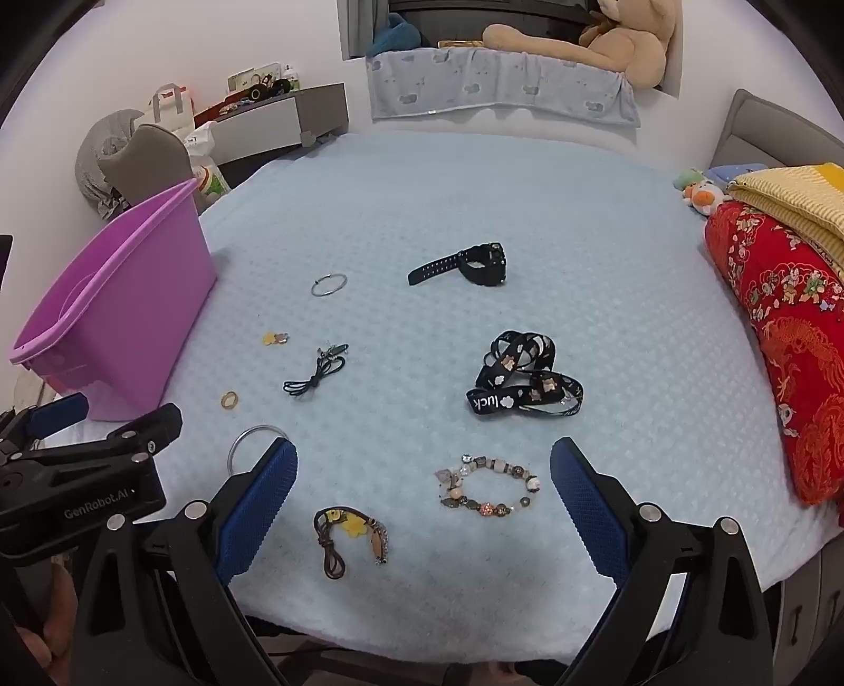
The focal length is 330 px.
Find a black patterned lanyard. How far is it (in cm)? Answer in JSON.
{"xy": [528, 353], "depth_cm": 32.0}
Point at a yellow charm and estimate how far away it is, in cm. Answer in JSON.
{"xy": [353, 525], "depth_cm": 23.5}
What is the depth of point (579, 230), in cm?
52.5
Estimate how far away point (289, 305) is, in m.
0.412
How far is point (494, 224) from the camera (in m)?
0.531
